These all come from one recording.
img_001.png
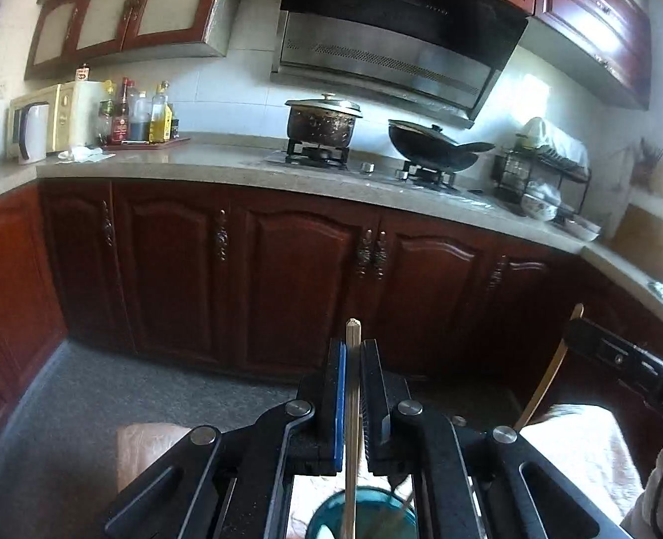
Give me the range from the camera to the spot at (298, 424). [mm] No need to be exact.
~73 mm

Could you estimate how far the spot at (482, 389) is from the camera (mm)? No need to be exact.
~1193 mm

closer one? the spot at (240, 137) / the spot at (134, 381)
The spot at (134, 381)

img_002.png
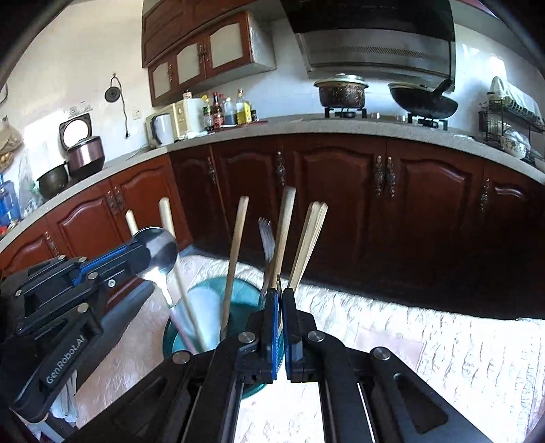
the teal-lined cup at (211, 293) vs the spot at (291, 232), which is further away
The spot at (291, 232)

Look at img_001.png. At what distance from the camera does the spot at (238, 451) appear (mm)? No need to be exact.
~67 mm

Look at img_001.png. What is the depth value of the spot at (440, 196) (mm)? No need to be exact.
~822 mm

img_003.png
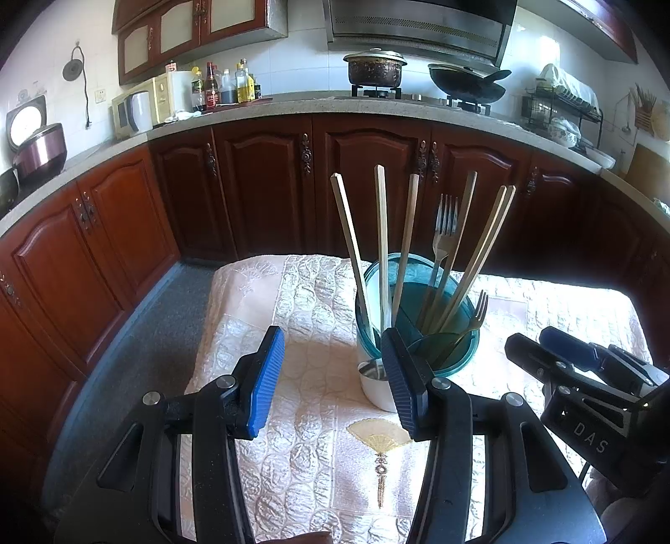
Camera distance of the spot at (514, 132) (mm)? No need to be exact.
~606 mm

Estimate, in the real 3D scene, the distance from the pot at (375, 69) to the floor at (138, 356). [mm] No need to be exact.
~1511 mm

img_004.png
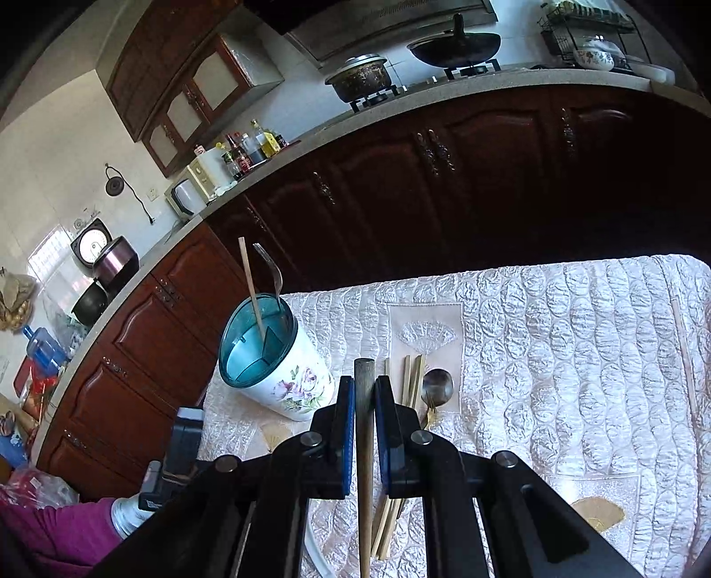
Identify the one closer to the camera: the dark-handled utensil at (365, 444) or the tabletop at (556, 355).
The dark-handled utensil

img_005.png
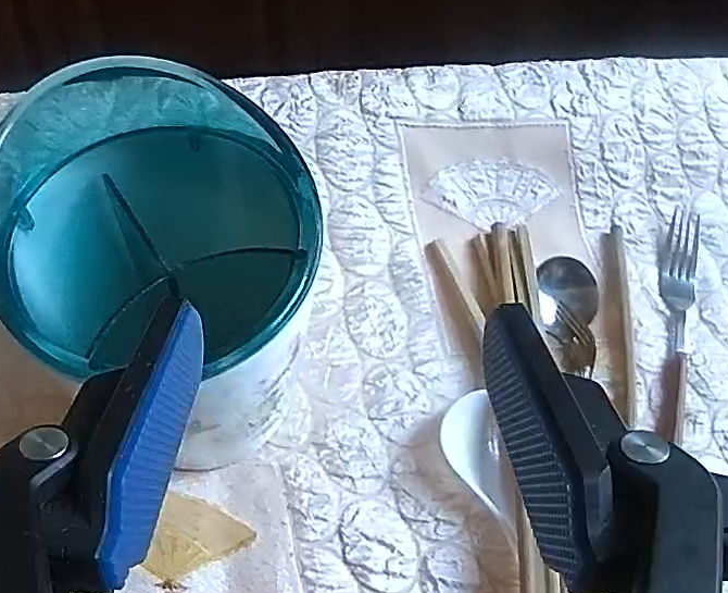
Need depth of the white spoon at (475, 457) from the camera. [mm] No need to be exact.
~298 mm

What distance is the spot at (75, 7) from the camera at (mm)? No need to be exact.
~859 mm

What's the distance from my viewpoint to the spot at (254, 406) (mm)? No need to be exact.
~241 mm

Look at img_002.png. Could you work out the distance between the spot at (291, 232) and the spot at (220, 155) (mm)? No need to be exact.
~516 mm

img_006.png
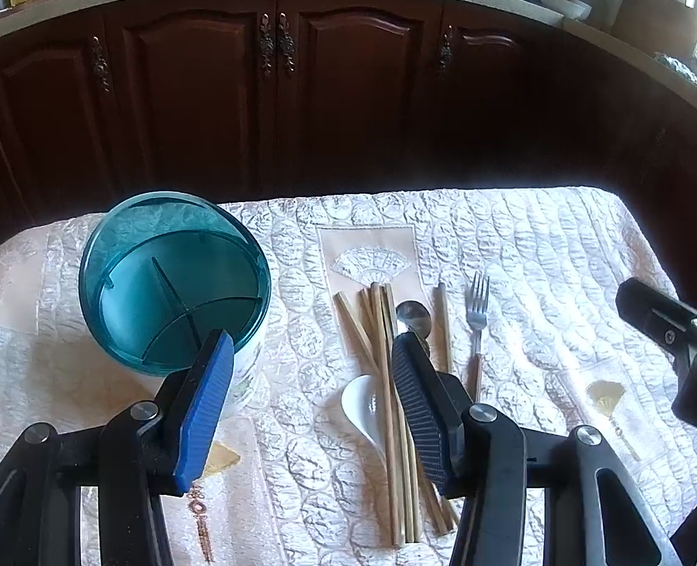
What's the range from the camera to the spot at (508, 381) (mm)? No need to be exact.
~325 mm

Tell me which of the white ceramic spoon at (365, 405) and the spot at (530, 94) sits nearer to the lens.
The white ceramic spoon at (365, 405)

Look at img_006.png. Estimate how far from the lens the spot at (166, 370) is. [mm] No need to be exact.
~180 mm

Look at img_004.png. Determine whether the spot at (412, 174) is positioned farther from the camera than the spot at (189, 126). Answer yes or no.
No

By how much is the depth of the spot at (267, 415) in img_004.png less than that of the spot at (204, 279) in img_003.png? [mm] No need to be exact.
855 mm

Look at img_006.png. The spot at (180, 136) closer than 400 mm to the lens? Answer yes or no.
No

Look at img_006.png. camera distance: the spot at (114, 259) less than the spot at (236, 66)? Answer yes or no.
Yes

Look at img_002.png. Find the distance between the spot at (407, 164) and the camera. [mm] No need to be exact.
~590 mm

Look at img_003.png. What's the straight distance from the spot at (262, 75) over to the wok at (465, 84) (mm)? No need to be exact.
~1045 mm

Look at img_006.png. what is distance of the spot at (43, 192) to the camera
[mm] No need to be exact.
~806 mm

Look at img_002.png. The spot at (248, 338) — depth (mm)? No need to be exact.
~80 mm

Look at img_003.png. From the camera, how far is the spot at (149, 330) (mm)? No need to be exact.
~962 mm

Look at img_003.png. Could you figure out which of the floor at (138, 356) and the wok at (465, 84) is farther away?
The floor

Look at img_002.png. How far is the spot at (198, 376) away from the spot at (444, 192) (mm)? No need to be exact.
~842 mm

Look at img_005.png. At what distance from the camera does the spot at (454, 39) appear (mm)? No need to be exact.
~1009 mm

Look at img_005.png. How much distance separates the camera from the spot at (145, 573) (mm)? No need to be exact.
~258 mm

